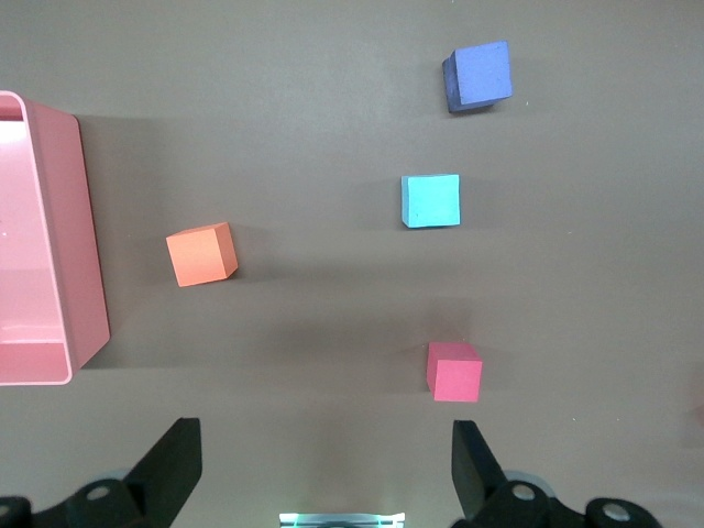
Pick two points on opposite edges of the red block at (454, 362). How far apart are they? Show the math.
Actual span: about 7.9 cm
Endpoints: (454, 342), (454, 400)
Span in the image = 400 - 342 = 58 px
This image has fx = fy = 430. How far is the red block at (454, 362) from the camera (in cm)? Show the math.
Depth = focal length * actual span / span in the image = 430 * 7.9 / 58 = 58.6 cm
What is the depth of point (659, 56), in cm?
52.3
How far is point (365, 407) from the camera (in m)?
0.631
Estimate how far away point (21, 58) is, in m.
0.512
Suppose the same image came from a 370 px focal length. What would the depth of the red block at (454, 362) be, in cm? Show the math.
Depth = focal length * actual span / span in the image = 370 * 7.9 / 58 = 50.4 cm
